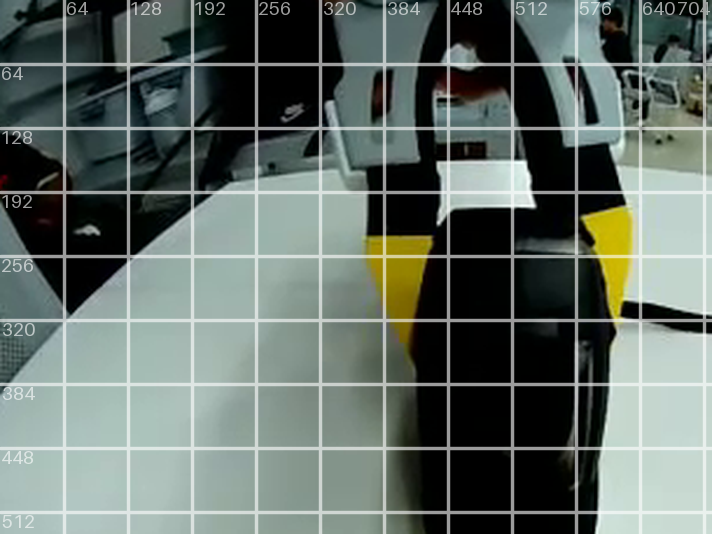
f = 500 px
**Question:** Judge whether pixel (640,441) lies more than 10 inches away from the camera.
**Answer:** No

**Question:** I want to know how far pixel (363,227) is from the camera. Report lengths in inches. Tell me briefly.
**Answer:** About 14.3 inches from the camera.

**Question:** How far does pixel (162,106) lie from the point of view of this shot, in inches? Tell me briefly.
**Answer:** Roughly 46.3 inches.

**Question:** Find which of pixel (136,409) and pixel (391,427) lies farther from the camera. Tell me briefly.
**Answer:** Pixel (136,409).

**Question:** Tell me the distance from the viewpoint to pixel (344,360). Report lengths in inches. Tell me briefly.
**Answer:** 8.8 inches from the camera.

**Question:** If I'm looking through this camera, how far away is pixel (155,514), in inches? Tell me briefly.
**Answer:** The camera is 6.3 inches from pixel (155,514).

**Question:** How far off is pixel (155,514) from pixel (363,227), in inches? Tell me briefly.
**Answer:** Estimated: 9.8 inches.

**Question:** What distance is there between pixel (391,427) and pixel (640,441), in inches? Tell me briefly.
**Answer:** Around 3.7 inches.

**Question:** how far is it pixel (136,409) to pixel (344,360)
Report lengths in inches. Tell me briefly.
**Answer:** Looks like 4.2 inches.

